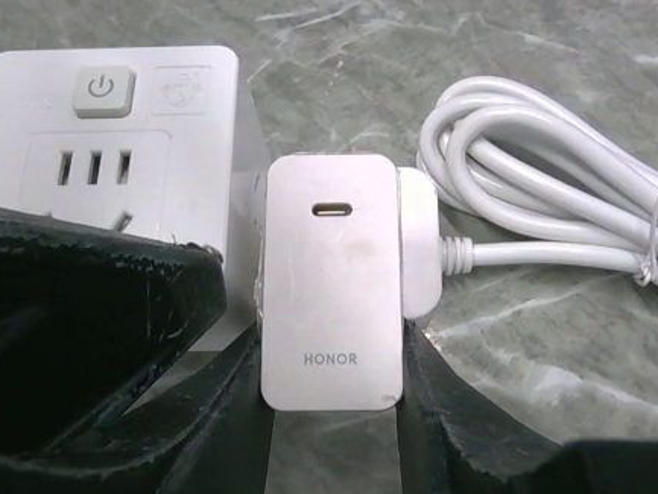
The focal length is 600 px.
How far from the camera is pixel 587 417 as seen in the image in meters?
0.19

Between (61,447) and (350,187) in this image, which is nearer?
(61,447)

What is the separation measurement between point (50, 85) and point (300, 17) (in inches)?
5.15

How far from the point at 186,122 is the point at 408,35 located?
0.444ft

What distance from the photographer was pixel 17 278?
0.07 metres

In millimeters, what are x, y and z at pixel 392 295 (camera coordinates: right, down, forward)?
(13, 10, 122)

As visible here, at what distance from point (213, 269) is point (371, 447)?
0.12 meters

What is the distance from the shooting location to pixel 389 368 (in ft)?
0.39

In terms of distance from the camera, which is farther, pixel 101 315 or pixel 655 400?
pixel 655 400

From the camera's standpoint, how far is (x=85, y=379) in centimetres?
8.4

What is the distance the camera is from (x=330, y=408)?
4.61 inches

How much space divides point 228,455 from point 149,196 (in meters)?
0.06

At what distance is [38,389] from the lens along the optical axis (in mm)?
78

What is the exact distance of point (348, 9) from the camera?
0.795 ft

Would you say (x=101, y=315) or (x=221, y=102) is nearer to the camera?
(x=101, y=315)

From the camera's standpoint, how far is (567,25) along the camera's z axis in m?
0.23

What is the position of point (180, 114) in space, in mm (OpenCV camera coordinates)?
(-32, -29, 132)

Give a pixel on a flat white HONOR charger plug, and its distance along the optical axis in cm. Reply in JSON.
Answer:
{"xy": [332, 283], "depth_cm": 12.4}
